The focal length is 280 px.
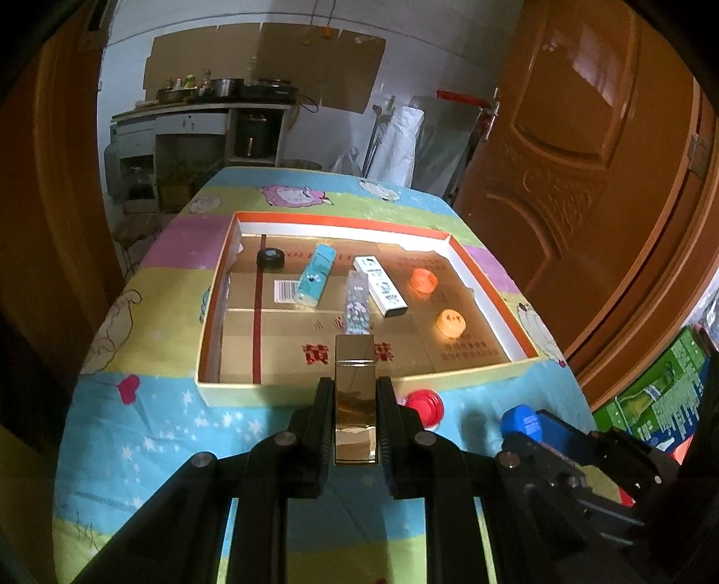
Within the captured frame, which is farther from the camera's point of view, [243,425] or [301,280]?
[301,280]

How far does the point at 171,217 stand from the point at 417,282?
1.800 metres

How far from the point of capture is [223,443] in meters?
0.149

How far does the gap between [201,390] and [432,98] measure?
2.196 meters

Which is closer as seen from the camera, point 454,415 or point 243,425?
point 243,425

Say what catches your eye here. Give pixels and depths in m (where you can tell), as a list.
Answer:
- shiny gold lighter [355, 387]: 0.117 m
- white lighter [381, 286]: 0.272 m
- black cap [271, 258]: 0.266 m
- patterned lighter [358, 308]: 0.234 m
- green carton [656, 395]
- shallow box [454, 378]: 0.201 m

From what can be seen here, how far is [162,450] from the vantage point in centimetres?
13.0

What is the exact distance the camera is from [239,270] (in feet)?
0.849

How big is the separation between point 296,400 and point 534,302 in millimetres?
705

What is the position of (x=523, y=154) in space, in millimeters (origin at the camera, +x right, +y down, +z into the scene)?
(537, -513, 658)

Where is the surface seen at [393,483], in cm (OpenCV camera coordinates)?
(1.0, 4.7, 6.6)

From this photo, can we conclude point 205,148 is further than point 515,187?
Yes

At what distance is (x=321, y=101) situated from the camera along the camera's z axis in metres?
1.539

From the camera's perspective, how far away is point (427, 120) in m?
1.532

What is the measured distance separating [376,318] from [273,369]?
10.8 centimetres

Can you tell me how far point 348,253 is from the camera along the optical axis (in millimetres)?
332

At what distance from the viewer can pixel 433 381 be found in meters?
0.195

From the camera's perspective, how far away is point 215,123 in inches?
44.51
